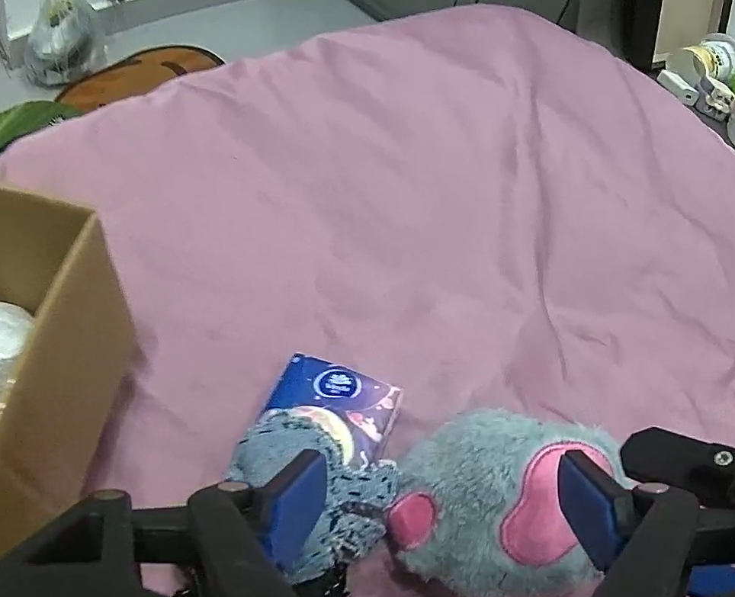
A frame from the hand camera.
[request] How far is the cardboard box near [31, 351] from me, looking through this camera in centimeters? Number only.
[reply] 14.1
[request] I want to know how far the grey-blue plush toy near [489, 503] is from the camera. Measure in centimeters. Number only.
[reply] 16.8
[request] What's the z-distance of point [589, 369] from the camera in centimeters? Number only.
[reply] 27.8
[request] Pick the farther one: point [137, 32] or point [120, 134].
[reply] point [137, 32]
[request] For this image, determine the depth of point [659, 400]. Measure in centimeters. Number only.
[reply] 27.4
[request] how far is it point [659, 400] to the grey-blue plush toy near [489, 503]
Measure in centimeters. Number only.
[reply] 16.0
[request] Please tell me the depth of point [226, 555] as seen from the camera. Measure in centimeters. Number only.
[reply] 7.6
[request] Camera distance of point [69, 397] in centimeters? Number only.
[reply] 16.9
